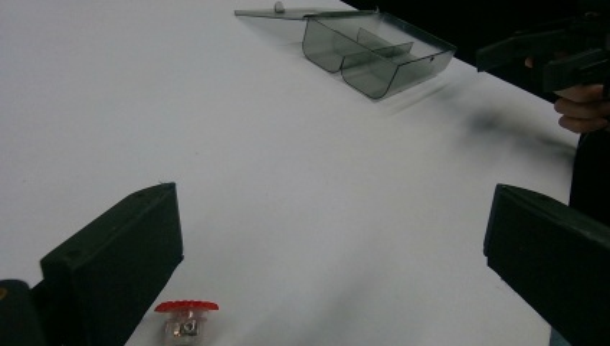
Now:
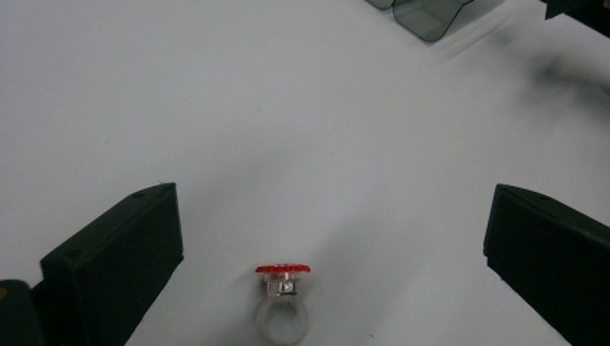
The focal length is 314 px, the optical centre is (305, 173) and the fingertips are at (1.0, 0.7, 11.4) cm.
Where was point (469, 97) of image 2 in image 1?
[414, 144]
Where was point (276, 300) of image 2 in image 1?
[175, 342]
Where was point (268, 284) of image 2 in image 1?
[167, 325]
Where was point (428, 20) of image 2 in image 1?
[375, 82]
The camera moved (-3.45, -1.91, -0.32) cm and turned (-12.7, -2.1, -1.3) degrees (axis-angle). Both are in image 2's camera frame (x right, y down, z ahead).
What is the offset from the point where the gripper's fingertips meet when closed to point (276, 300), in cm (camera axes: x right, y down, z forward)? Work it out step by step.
Match in image 1: (175, 342)
Lens distortion: small
Corrected for the turn = (175, 342) rotated by (12.7, 2.1, 1.3) degrees = (196, 257)
Parallax in x = 196 - 276 = -80 px
Pixels from centre = 196 - 305 = -109 px
Depth = (focal length × move right - pixels from centre × move ahead) / parallax = (314 × (-3.45) - (-109) × (-0.32)) / (-80) = (-1083.3 - 34.88) / (-80) = -1118.18 / (-80) = 14.0 cm
Right of the camera = (x - centre x) × depth / focal length = (276 - 305) × 14.0 / 314 = -1.3 cm
Down from the camera = (y - centre y) × depth / focal length = (300 - 173) × 14.0 / 314 = 5.7 cm
Offset = (right, down, depth) - fingertips = (-1.3, 5.7, 14.0) - (1.0, 0.7, 11.4) = (-2.3, 5.0, 2.6) cm
Would closing now pinch that exact spot? no
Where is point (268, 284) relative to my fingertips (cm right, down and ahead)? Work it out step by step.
Match in image 1: (167, 325)
Lens distortion: small
Corrected for the turn = (167, 325) rotated by (12.7, 2.1, 1.3) degrees = (188, 242)
Parallax in x = 188 - 268 = -80 px
Pixels from centre = 188 - 305 = -117 px
Depth = (focal length × move right - pixels from centre × move ahead) / parallax = (314 × (-3.45) - (-117) × (-0.32)) / (-80) = (-1083.3 - 37.44) / (-80) = -1120.74 / (-80) = 14.0 cm
Right of the camera = (x - centre x) × depth / focal length = (268 - 305) × 14.0 / 314 = -1.6 cm
Down from the camera = (y - centre y) × depth / focal length = (284 - 173) × 14.0 / 314 = 4.9 cm
Offset = (right, down, depth) - fingertips = (-1.6, 4.9, 14.0) - (1.0, 0.7, 11.4) = (-2.6, 4.2, 2.6) cm
Would closing now pinch that exact spot? no
